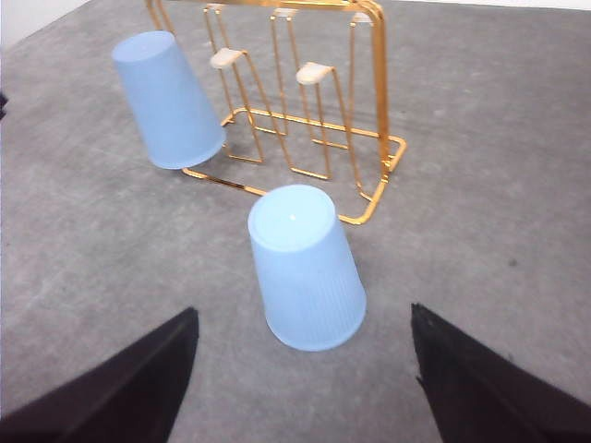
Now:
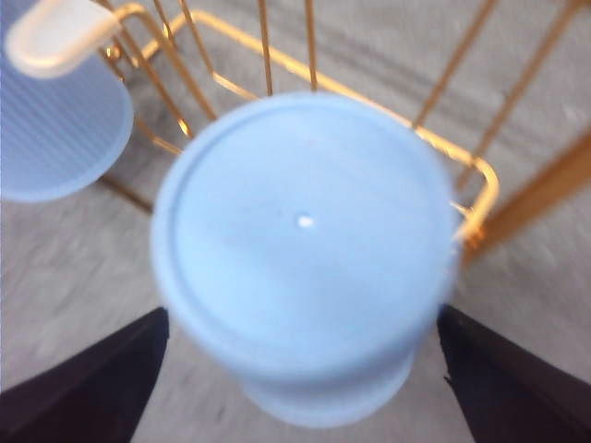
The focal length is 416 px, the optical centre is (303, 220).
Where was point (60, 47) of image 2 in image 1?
[225, 60]
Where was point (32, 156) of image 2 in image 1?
[189, 135]
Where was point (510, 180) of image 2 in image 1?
[411, 142]
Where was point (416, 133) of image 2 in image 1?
[362, 133]
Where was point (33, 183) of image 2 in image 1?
[185, 153]
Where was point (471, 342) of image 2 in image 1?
on the gripper
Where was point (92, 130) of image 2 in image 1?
[211, 129]
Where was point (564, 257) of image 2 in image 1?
[443, 164]
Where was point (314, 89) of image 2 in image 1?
[307, 124]
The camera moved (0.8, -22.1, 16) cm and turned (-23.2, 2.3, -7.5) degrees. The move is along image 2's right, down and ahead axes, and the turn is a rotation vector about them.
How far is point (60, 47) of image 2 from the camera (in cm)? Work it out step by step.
In image 1: (225, 60)
Lens distortion: small
With the camera's turn undone = (225, 60) rotated by (23.2, -2.3, 7.5) degrees = (222, -202)
Disparity in y = -202 - 47 = -249 px
Pixels from centre = -202 - 220 = -422 px
Depth = (focal length · move down - pixels from centre · move ahead) / disparity = (416 · (-22.1) - (-422) · 16) / (-249) = (-9193.6 - (-6752)) / (-249) = -2441.6 / (-249) = 9.8 cm
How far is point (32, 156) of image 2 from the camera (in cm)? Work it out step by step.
In image 1: (189, 135)
Lens distortion: small
With the camera's turn undone = (189, 135) rotated by (23.2, -2.3, 7.5) degrees = (173, -91)
Disparity in y = -91 - 156 = -247 px
Pixels from centre = -91 - 220 = -311 px
Depth = (focal length · move down - pixels from centre · move ahead) / disparity = (416 · (-22.1) - (-311) · 16) / (-247) = (-9193.6 - (-4976)) / (-247) = -4217.6 / (-247) = 17.1 cm
